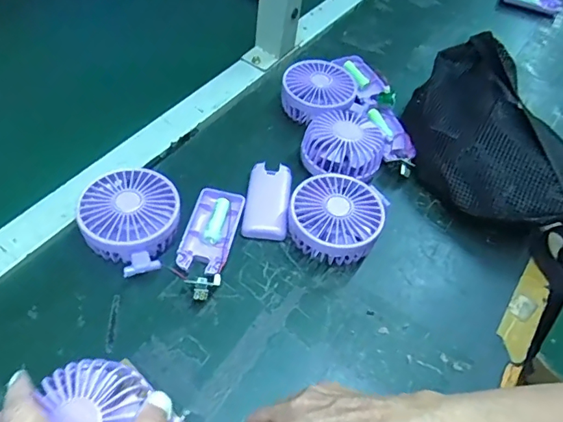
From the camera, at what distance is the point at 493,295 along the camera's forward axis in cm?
45.6

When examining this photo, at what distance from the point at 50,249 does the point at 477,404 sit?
364 millimetres

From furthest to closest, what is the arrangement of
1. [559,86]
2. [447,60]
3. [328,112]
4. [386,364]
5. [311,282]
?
[559,86] → [447,60] → [328,112] → [311,282] → [386,364]

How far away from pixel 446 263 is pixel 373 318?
10.3 centimetres

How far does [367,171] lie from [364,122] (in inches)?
2.27

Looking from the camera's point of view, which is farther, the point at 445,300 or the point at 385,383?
the point at 445,300

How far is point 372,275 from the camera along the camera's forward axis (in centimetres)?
44.6

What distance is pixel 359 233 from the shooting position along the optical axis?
433 millimetres

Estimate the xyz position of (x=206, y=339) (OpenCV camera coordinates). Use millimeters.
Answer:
(-62, 106, 392)

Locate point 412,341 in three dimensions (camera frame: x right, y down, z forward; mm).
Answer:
(113, 112, 408)

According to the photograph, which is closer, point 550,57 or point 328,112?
point 328,112

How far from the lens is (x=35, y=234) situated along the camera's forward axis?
43.1cm

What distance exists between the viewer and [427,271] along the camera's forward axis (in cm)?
45.8

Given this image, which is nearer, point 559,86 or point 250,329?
point 250,329

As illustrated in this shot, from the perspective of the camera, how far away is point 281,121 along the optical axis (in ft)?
1.95

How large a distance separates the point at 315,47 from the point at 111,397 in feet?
1.82

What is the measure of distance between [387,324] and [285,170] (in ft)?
0.62

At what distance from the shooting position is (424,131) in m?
0.54

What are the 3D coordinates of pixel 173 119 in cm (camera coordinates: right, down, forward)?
(-12.5, -10.5, 54.4)

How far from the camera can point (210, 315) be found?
1.331ft

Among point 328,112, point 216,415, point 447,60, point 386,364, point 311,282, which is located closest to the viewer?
point 216,415

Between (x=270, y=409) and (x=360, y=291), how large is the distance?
15.7 cm

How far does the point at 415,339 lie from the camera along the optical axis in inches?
16.08
